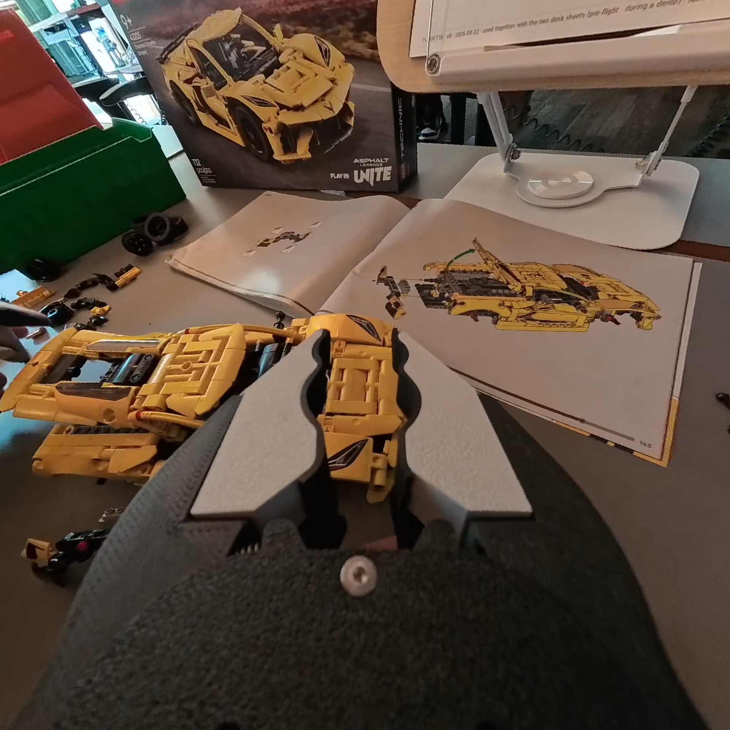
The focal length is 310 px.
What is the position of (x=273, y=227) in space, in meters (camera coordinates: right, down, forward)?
(-0.123, -0.185, 0.411)

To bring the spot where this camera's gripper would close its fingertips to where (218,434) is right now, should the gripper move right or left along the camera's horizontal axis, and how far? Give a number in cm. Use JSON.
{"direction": "left", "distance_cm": 3.8}

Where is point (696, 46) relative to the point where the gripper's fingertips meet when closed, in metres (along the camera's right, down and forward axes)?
(0.178, -0.155, 0.011)

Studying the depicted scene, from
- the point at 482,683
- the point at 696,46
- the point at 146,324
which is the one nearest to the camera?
the point at 482,683

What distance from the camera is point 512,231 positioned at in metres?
0.297

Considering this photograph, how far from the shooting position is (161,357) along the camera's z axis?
0.203 metres

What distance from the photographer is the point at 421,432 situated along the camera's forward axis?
3.20 inches

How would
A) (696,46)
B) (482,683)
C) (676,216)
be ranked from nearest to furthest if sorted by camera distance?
1. (482,683)
2. (696,46)
3. (676,216)

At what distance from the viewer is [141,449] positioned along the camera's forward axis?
18.5 centimetres

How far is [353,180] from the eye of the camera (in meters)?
0.417

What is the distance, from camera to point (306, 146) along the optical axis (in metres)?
0.411

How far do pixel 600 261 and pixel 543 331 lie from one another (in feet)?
0.326

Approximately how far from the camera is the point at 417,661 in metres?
0.041

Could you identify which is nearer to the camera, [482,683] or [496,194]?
[482,683]

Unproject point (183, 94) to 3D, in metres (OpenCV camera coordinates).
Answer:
(-0.256, -0.383, 0.434)

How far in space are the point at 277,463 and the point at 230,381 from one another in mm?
123

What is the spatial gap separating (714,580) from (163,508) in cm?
22.6

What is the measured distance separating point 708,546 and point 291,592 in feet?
0.686

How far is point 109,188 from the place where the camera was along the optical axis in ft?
1.507

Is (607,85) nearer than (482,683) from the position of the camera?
No

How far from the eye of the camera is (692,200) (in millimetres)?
291

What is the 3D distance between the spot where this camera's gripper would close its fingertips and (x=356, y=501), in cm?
10.7

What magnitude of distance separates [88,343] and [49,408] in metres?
0.051

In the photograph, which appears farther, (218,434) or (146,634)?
(218,434)

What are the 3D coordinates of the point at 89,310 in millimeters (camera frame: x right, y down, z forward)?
(-347, -69, 385)

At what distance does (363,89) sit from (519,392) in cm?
36.0

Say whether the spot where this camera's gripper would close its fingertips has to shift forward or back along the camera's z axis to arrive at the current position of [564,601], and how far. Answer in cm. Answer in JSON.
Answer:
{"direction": "back", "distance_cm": 10.2}
